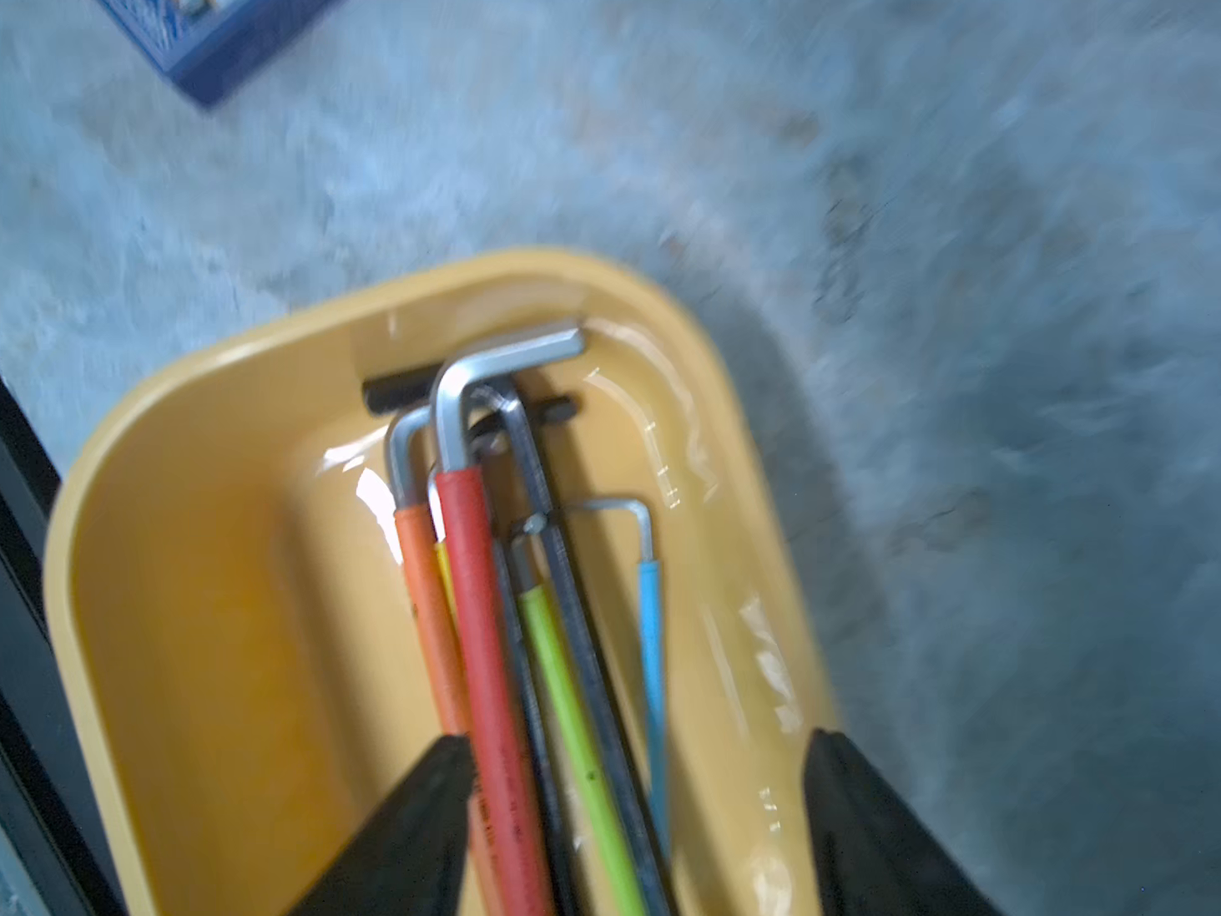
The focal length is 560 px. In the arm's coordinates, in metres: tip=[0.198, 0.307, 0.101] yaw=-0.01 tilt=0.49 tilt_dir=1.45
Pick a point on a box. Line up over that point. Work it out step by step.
Box: pixel (208, 9)
Spot straight below the gripper: (611, 618)
Offset right in the image ≈ -0.135 m
Offset up in the image ≈ 0.184 m
Image right, in the arm's axes = (cos(yaw), sin(yaw)) = (cos(-0.01), sin(-0.01)) = (1.000, -0.010)
Image up, in the arm's axes = (-sin(yaw), cos(yaw)) = (0.010, 1.000)
Move = offset right · image right + offset up · image up = -0.135 · (1.000, -0.010) + 0.184 · (0.010, 1.000) = (-0.133, 0.185) m
New position = tip + move = (0.198, 0.307) + (-0.133, 0.185) = (0.065, 0.492) m
Distance to move = √((-0.133)² + 0.185²) = 0.228 m
Lined up before moving (within 0.02 m)? 0.228 ≥ 0.02, so no
